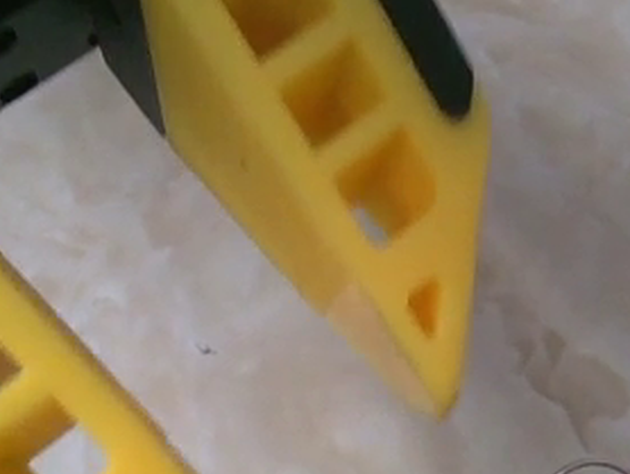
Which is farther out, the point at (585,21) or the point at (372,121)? the point at (585,21)
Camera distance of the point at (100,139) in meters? 0.374 m
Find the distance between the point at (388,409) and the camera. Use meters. 0.294 m
